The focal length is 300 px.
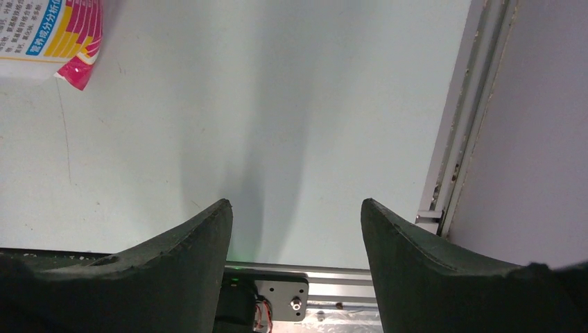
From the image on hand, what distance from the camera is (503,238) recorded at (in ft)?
1.128

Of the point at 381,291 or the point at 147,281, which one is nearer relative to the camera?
the point at 147,281

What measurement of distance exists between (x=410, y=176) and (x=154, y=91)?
1.027ft

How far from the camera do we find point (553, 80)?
0.294 m

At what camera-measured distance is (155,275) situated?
7.0cm

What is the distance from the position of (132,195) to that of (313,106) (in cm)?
24.1

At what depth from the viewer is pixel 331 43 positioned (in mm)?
315

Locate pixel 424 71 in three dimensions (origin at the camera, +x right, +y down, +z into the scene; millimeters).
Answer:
(142, -106, 331)

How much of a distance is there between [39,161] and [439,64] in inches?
18.41

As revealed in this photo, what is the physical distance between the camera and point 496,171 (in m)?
0.360

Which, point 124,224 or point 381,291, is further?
point 124,224

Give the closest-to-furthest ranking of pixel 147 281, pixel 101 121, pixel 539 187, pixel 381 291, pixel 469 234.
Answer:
pixel 147 281 < pixel 381 291 < pixel 539 187 < pixel 101 121 < pixel 469 234

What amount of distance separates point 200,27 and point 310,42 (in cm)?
11.4

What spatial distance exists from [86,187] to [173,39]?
0.670ft

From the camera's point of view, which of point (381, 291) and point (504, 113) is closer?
point (381, 291)

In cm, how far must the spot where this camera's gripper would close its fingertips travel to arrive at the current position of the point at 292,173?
21.2

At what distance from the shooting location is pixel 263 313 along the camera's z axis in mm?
416

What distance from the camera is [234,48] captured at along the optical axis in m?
0.311

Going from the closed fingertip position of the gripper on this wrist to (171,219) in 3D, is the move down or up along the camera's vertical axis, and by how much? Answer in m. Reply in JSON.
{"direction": "down", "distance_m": 0.048}

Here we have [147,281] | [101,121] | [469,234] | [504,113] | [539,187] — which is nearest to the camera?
[147,281]

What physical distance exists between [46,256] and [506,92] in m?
0.605

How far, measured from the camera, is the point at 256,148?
0.348m

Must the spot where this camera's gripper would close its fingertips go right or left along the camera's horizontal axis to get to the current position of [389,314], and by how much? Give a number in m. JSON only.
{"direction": "right", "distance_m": 0.033}

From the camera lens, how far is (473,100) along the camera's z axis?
1.190 feet

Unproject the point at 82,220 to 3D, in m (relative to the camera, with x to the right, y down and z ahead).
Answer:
(-0.265, 0.066, 0.366)

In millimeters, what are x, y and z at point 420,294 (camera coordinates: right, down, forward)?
(32, 33, 76)

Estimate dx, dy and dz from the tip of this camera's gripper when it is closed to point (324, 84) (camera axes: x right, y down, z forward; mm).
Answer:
(32, -109, 179)
